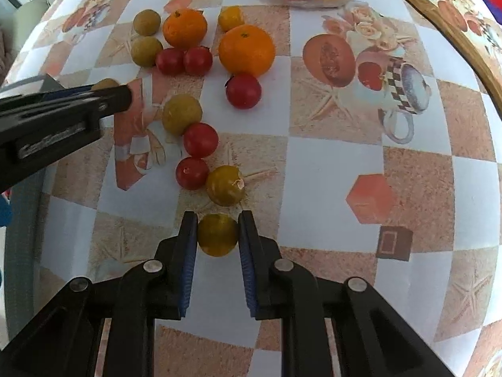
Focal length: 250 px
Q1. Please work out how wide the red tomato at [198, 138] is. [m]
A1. 0.02 m

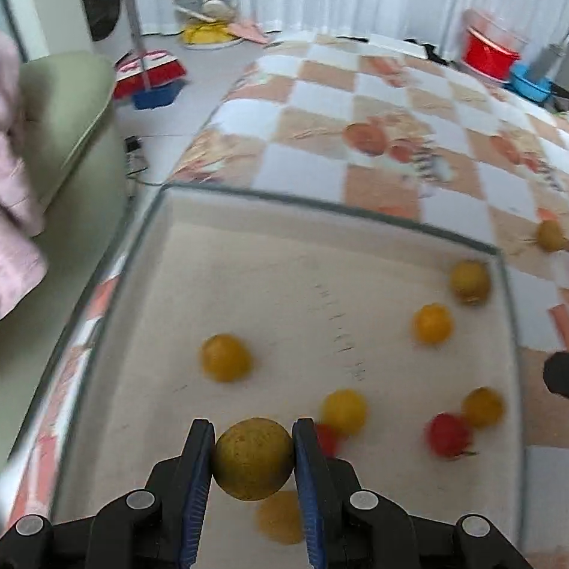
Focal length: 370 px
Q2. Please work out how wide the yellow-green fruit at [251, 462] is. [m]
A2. 0.03 m

